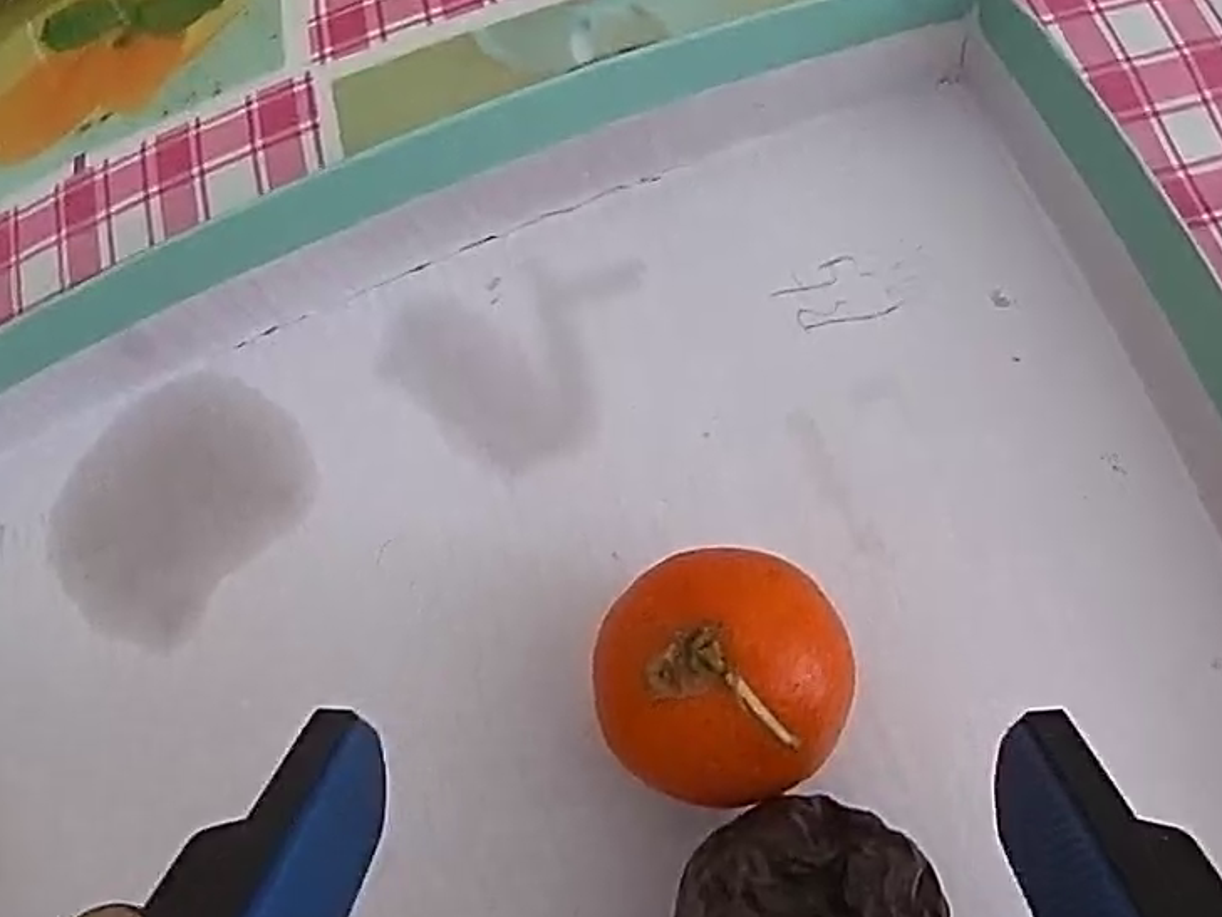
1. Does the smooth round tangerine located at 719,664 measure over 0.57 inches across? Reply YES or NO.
YES
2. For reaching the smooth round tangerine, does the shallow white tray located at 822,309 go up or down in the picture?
down
